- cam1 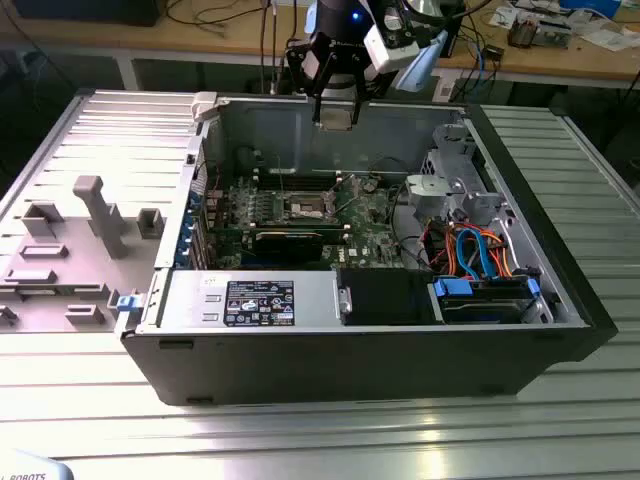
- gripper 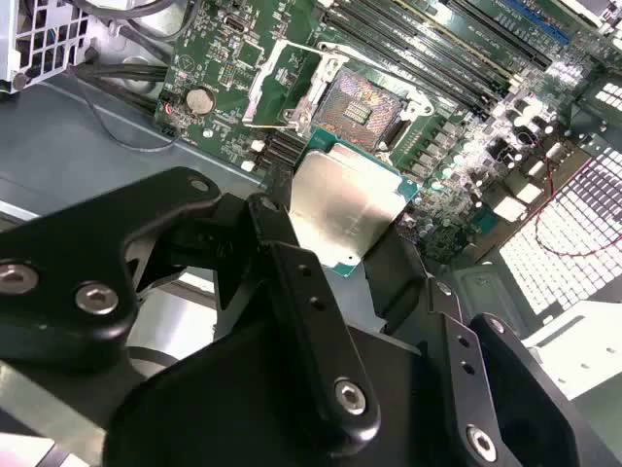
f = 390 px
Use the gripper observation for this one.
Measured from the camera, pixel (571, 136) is 11.9 inches away.
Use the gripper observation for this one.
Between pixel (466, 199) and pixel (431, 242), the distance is 2.1 inches.
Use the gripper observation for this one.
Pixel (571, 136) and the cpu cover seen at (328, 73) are 7.8 inches apart.
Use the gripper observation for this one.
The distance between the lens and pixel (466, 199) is 13.6 inches.
